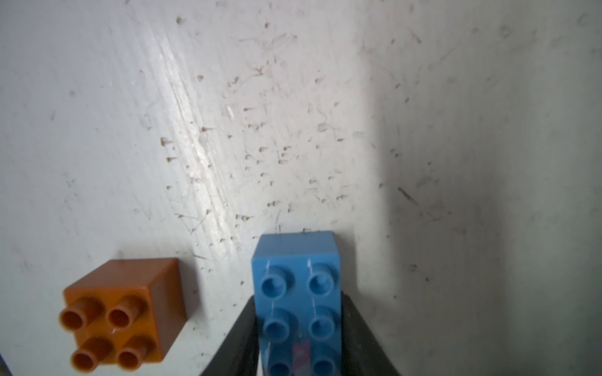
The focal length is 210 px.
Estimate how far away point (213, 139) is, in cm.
8.5
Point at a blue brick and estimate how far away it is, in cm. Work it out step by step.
Location: (295, 263)
Edge pixels: (255, 306), (340, 303)
Size in the image = sqrt((340 - 255)^2 + (306 - 303)^2) = 85 px
Actual size ≈ 3.1 cm
Distance = focal length * actual size / size in the image = 210 * 3.1 / 85 = 7.7 cm
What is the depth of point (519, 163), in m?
0.088
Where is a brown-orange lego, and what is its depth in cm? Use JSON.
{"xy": [124, 314], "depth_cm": 7.7}
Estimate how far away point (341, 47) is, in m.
0.079
